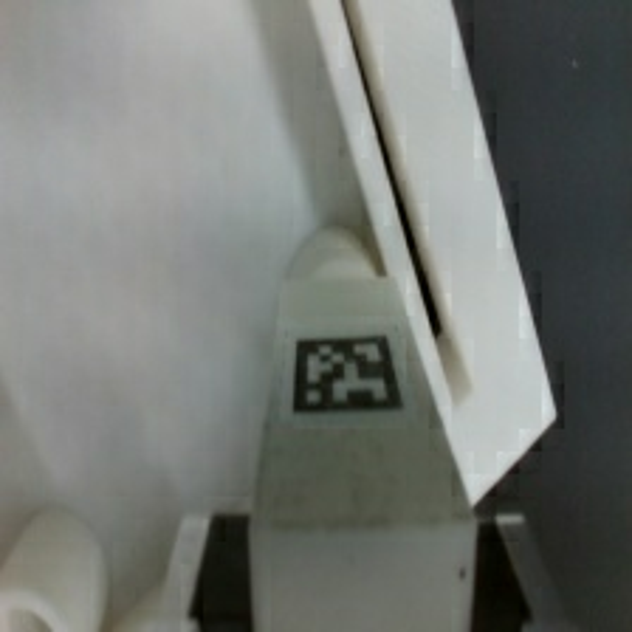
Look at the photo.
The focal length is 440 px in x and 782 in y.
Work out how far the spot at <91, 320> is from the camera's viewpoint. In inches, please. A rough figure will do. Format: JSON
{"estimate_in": 6}
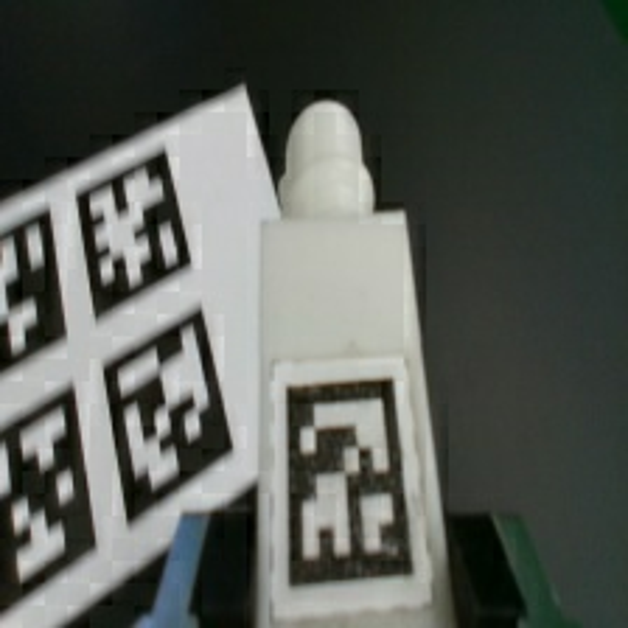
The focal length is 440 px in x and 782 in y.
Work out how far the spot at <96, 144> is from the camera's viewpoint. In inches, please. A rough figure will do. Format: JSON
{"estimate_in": 10}
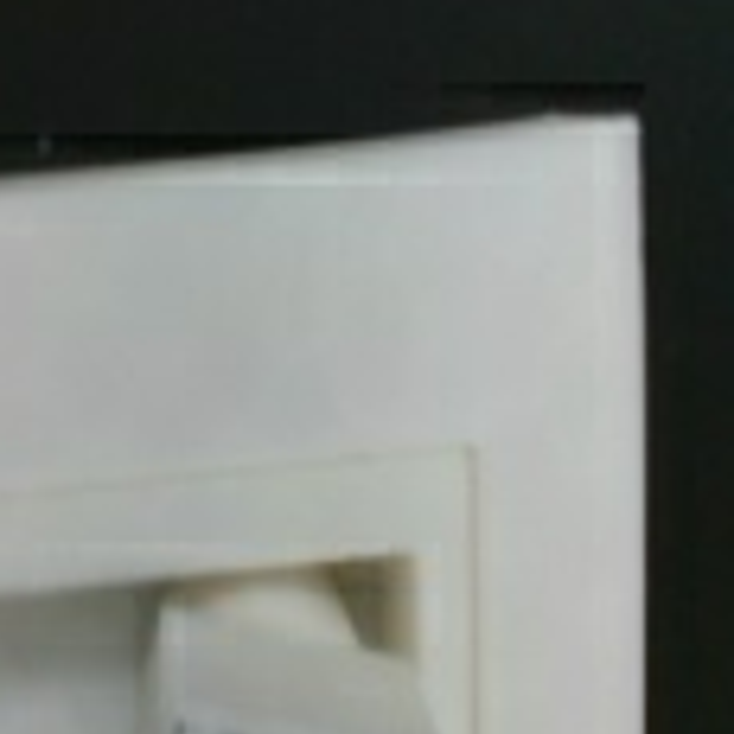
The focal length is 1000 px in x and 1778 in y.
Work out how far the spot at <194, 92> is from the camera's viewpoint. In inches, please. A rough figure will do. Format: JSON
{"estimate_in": 6}
